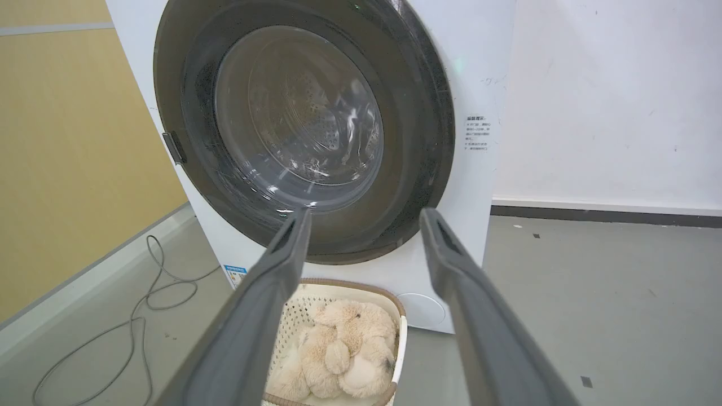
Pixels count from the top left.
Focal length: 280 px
- the door at x=299, y=118 depth value: 488 mm
- the spot at pixel x=342, y=367 observed depth: 472 mm
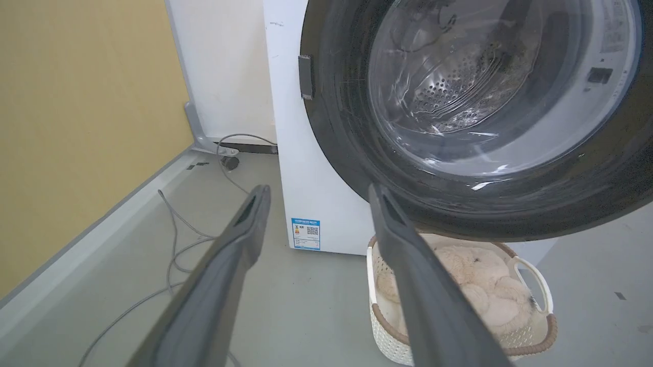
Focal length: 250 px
- the spot at pixel x=315, y=55 depth value: 348 mm
- the spot at pixel x=460, y=83 observed depth: 432 mm
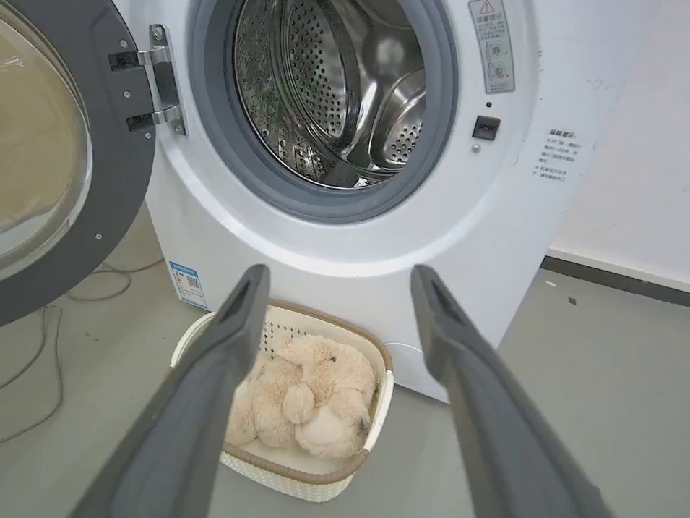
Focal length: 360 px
- the white wall at x=689, y=142 depth value: 676 mm
- the door at x=111, y=179 observed depth: 443 mm
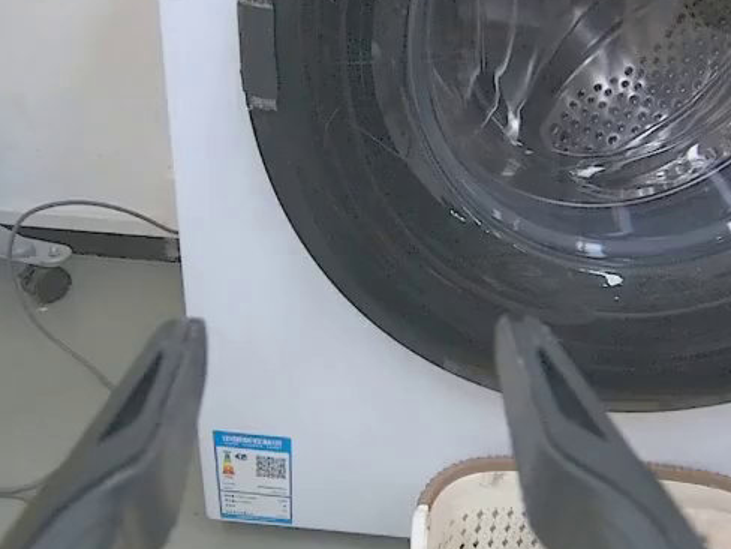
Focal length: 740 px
- the spot at pixel x=429, y=183 depth value: 507 mm
- the door at x=673, y=30 observed depth: 490 mm
